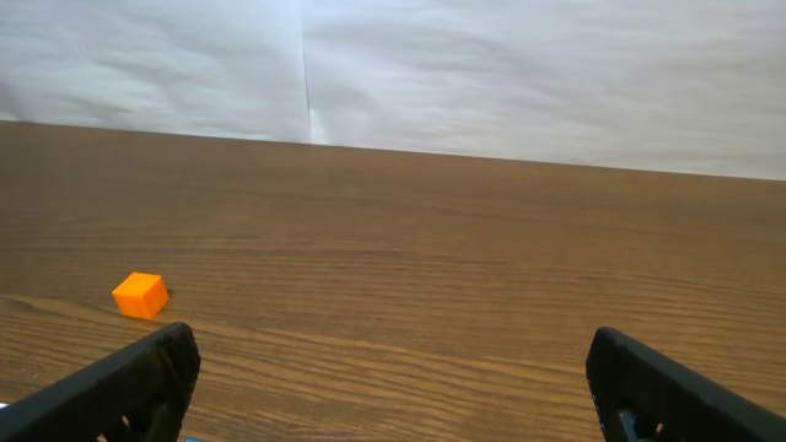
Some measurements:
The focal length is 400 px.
- Quick one: lateral offset from the jaws to the orange cube?
- Just about 8.1 inches to the left.
- Compute the distance along the gripper's forward axis from the finger tips to the orange cube.
- 7.1 inches more.
